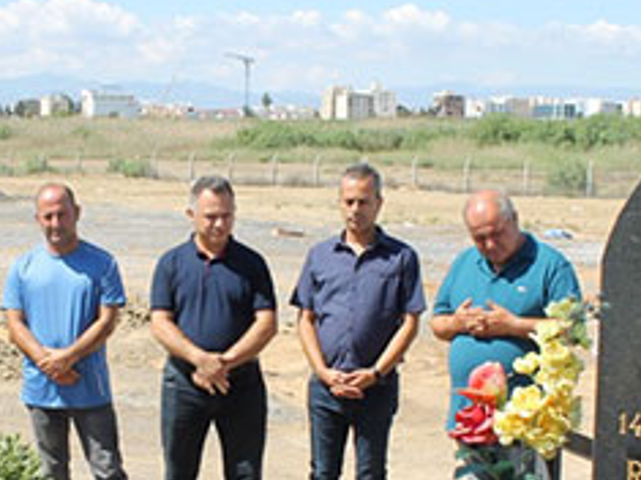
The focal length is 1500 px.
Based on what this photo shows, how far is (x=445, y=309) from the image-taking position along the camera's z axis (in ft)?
22.7

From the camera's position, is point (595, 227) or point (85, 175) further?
point (85, 175)

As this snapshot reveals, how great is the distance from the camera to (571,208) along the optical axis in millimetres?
34378

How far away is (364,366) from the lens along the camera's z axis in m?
6.90

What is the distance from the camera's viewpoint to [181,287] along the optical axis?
707 cm

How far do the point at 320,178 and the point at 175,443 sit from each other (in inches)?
1564

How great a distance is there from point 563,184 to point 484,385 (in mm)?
35961

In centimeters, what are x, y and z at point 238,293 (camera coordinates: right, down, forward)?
(-38, 25, 700)

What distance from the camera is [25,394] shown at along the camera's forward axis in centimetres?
750

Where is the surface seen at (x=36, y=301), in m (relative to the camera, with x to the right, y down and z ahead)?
(-1.43, 0.31, 7.48)

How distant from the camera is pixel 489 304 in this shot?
6.79 m

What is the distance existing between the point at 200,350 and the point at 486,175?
134ft

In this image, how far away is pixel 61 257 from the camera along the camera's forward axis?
7574mm

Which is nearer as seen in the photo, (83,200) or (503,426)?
(503,426)

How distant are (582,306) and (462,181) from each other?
3972cm

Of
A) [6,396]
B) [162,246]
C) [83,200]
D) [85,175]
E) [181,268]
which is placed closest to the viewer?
[181,268]

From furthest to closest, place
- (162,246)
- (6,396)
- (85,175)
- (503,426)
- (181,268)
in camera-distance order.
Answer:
1. (85,175)
2. (162,246)
3. (6,396)
4. (181,268)
5. (503,426)

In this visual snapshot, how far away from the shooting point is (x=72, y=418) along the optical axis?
7.46 meters

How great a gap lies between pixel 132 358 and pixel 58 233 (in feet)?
22.7

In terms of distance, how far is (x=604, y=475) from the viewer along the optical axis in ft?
16.9

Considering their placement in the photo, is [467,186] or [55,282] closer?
[55,282]

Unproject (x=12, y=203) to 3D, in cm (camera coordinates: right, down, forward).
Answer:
(-753, -91, 3626)

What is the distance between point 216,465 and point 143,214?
23123 mm
